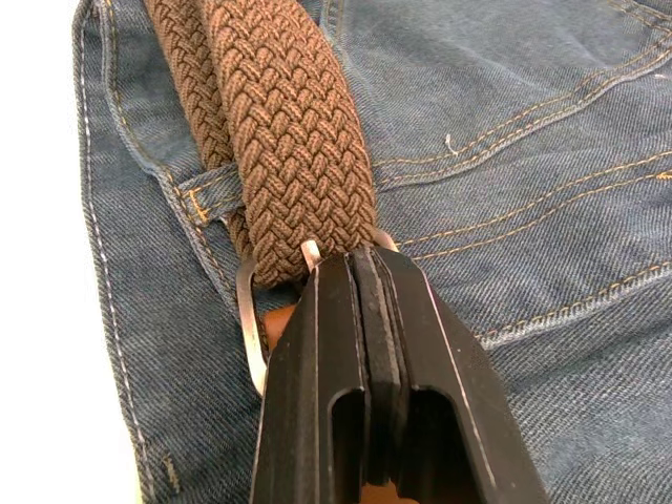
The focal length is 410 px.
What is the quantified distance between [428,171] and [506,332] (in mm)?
52

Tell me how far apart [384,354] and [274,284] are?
40 millimetres

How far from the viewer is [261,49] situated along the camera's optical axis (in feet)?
0.30

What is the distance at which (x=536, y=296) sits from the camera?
9.8cm

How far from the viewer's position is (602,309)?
9.4cm

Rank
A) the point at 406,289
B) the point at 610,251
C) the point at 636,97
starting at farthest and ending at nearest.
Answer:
the point at 636,97 → the point at 610,251 → the point at 406,289

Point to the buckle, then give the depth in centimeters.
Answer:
(250,327), 8.7 centimeters

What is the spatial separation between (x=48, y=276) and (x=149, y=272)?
0.03 meters

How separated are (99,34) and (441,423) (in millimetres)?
157

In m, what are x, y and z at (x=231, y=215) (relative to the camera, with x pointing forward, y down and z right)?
(0.106, -0.009, -0.027)

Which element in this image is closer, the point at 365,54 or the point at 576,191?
the point at 576,191

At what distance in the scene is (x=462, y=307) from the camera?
0.10m

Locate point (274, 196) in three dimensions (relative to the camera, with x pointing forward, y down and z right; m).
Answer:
(0.089, -0.011, -0.013)

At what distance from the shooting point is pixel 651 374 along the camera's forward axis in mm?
94

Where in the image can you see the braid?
[289,147]

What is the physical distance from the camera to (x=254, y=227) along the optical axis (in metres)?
0.09

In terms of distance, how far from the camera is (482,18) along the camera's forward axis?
0.17 m

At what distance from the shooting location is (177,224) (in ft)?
0.37

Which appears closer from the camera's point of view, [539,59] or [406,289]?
[406,289]
